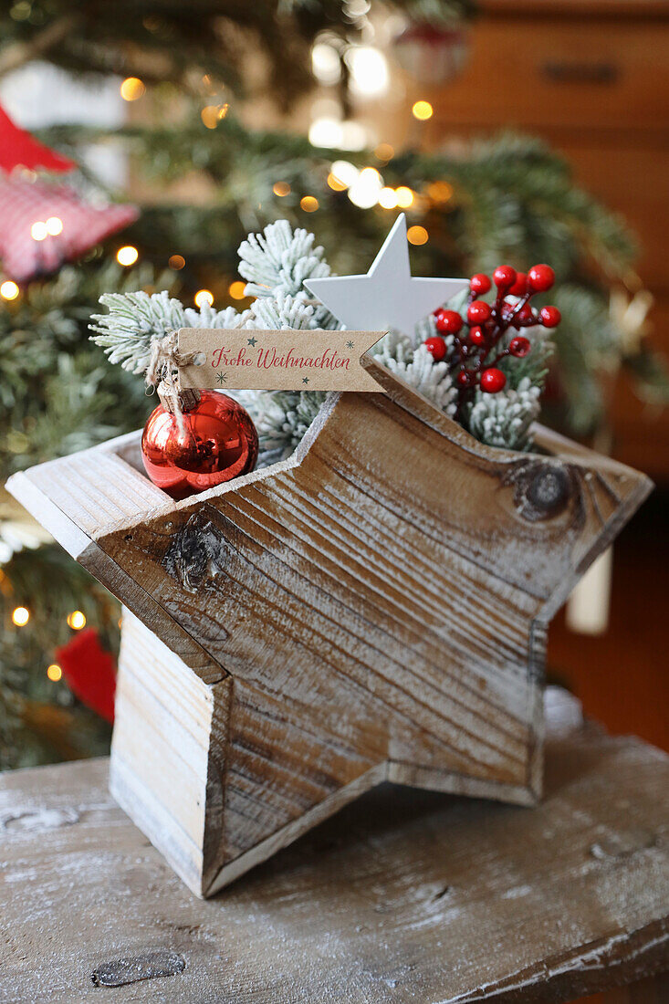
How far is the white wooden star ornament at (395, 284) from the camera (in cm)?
51.7
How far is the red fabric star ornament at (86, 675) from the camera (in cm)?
73.0
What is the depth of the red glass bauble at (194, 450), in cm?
47.5
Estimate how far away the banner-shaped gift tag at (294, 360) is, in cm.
46.0
